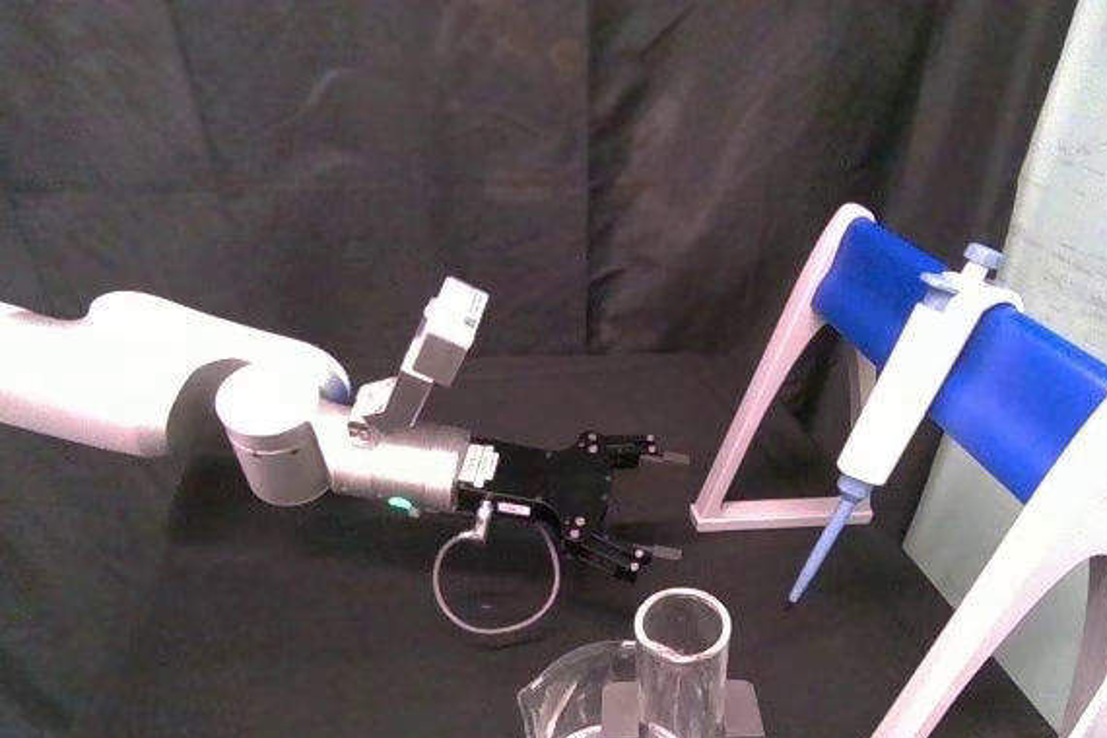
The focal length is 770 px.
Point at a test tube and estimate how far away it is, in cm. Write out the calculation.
Pixel: (680, 622)
Opposite edges: (639, 725), (723, 725)
Apparent size = 723 − 639 = 84 px
Physical size ≈ 1.6 cm
Distance = focal length × physical size ÷ apparent size = 770 × 1.6 ÷ 84 = 14.7 cm
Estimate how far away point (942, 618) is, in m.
0.591
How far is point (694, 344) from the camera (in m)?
0.957
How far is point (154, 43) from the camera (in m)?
0.702
